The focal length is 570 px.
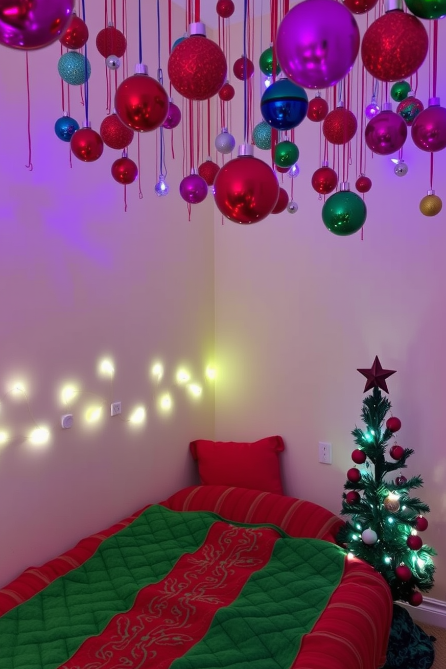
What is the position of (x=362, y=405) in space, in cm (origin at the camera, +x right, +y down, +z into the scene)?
(69, 35, 285)

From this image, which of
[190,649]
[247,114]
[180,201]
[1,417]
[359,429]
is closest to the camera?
[247,114]

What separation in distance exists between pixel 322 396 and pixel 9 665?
1820mm

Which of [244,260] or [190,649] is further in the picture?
[244,260]

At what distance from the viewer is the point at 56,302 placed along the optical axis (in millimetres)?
2394

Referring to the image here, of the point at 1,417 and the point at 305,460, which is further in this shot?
the point at 305,460

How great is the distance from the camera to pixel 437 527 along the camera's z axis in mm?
2669

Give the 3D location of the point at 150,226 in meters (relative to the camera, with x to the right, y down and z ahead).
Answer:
(-0.36, -0.54, 2.90)

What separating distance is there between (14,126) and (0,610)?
177 centimetres

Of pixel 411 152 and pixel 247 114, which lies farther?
pixel 411 152

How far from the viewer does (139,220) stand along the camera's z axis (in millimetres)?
2828

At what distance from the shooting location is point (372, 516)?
2.45 metres

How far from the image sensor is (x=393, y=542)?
2.42 meters

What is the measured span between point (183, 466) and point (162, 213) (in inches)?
54.0

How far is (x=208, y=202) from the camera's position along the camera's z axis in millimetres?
3298

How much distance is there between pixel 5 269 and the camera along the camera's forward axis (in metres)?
2.18

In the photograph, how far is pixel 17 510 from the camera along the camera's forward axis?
224 centimetres

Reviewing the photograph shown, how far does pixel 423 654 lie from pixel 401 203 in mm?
2004

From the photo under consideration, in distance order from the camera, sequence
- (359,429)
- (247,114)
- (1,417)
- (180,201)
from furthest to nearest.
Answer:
(180,201) > (359,429) > (1,417) > (247,114)

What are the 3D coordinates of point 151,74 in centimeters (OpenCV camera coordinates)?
(-36, -132, 295)

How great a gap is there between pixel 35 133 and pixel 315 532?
2.08m

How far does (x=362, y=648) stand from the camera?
1.90m

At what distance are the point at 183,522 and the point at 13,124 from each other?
1843mm
